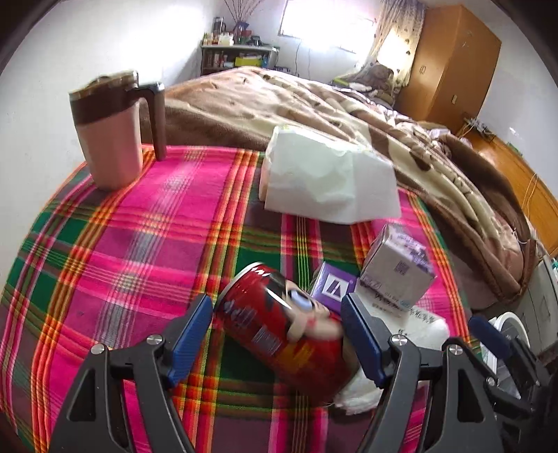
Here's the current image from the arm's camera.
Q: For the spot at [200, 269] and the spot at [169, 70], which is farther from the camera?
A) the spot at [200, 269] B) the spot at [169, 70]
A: B)
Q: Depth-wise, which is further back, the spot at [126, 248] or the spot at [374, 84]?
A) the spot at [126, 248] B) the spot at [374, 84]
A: B)
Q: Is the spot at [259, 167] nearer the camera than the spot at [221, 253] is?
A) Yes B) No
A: B)
